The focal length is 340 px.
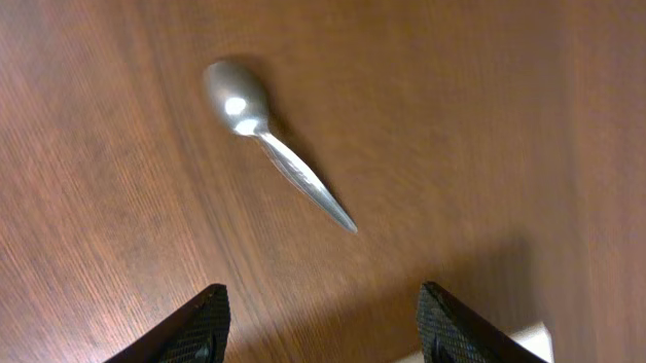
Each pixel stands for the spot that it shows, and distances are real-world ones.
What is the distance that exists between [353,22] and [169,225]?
0.165 m

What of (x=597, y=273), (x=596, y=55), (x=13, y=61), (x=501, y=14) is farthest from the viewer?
(x=597, y=273)

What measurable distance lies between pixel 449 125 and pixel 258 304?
0.175 meters

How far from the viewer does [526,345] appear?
21.1 centimetres

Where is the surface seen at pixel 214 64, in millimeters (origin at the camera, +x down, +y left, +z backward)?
(-66, 61, -189)

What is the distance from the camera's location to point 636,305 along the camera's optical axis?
0.297m

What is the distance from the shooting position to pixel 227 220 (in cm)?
20.6

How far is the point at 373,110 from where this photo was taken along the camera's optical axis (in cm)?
21.3

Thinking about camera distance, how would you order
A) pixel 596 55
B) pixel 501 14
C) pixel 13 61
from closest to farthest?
pixel 13 61
pixel 501 14
pixel 596 55

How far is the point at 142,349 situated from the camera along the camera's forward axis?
6.0 centimetres

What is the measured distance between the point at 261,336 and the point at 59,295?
0.403 feet

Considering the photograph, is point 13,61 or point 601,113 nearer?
point 13,61

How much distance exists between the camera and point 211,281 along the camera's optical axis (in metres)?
0.211

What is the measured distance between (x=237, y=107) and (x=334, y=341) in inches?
6.82

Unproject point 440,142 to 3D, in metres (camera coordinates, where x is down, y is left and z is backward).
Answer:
(-0.027, -0.081, -0.227)

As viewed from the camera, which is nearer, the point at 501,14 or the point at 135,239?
the point at 135,239

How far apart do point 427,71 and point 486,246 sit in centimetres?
13.7

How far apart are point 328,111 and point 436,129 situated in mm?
76

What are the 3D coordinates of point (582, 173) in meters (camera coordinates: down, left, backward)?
(-0.007, -0.204, -0.258)

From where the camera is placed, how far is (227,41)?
18.9 centimetres

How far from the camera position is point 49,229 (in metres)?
0.187

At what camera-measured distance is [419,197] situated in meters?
0.231
